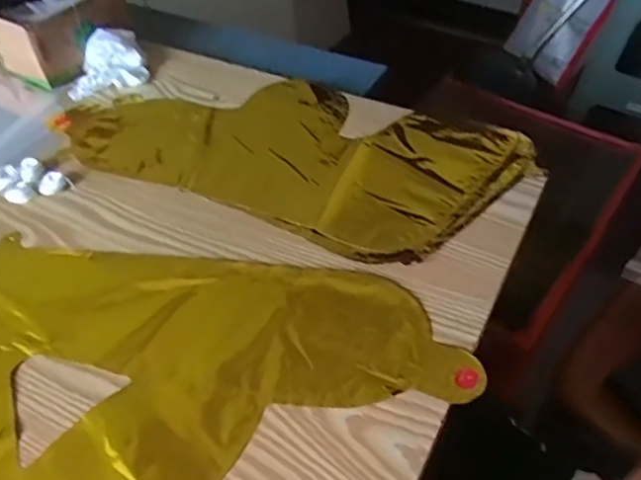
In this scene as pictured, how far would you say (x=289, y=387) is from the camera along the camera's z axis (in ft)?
1.197

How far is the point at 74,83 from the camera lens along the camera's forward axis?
0.626 meters

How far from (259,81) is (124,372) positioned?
1.178 feet

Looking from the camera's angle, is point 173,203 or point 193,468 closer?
point 193,468

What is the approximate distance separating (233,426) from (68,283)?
179mm

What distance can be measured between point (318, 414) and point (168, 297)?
14.0 centimetres

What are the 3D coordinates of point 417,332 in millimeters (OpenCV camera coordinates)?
(66, 62, 389)

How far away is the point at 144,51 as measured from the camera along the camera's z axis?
2.198ft

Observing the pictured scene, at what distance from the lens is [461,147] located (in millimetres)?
522

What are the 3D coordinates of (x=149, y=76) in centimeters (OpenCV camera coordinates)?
(-18.5, -17.7, 63.4)

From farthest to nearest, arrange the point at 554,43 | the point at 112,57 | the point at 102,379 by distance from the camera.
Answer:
the point at 554,43, the point at 112,57, the point at 102,379

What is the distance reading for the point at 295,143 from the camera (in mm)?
547

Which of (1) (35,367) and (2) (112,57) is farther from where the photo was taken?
(2) (112,57)

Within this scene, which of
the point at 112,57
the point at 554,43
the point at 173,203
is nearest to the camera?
the point at 173,203

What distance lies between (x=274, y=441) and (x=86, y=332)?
0.157m

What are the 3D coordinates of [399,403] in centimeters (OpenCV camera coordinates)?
(4.8, 10.0, 35.4)

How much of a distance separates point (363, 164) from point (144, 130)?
21.6cm

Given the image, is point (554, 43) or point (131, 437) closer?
point (131, 437)

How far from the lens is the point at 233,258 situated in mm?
446

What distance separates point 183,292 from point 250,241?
68 millimetres

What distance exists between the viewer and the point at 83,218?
19.17 inches

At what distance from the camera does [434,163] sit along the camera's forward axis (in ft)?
1.659

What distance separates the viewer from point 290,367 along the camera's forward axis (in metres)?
0.374
